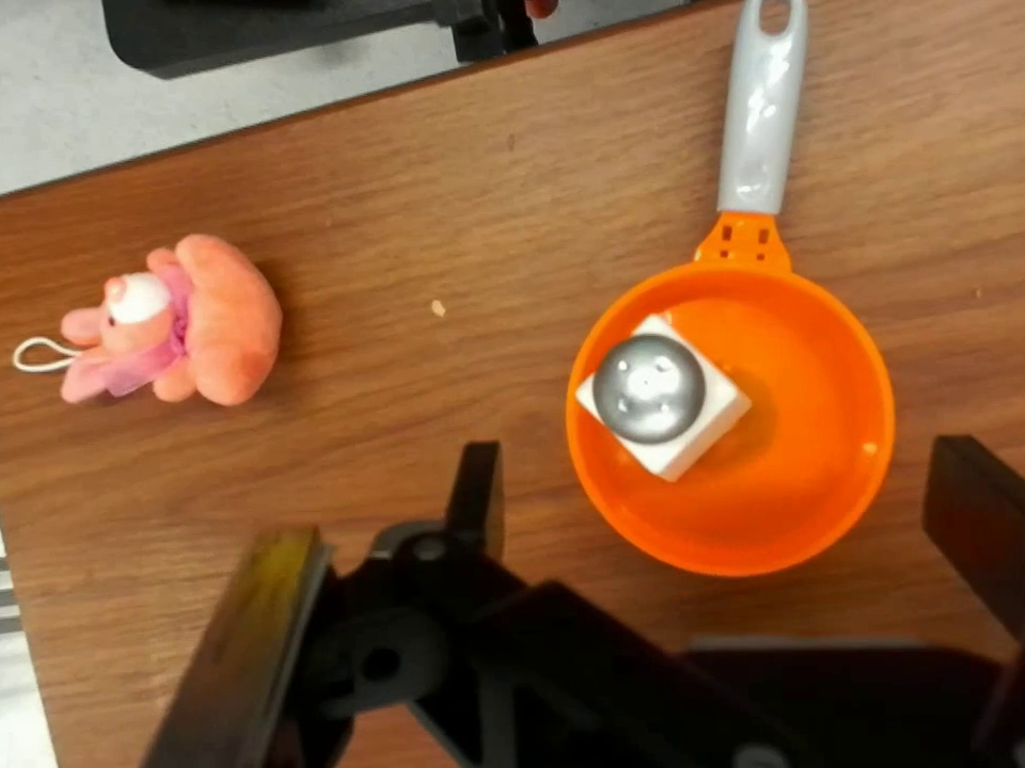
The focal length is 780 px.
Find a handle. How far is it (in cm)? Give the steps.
Position in the image: (770, 54)
Edge pixels: (727, 101), (797, 109)
Span in the image = √((797 − 727)² + (109 − 101)²) = 70 px
Actual span ≈ 1.9 cm
Depth = focal length × actual span / span in the image = 780 × 1.9 / 70 = 21.2 cm
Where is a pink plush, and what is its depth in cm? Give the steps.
Position in the image: (180, 329)
Edge pixels: (170, 401), (172, 251)
Span in the image = √((172 − 170)² + (401 − 251)²) = 150 px
Actual span ≈ 4.8 cm
Depth = focal length × actual span / span in the image = 780 × 4.8 / 150 = 25.0 cm
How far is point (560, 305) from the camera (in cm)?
25.5
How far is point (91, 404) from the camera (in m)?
0.286
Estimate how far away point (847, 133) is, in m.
0.237
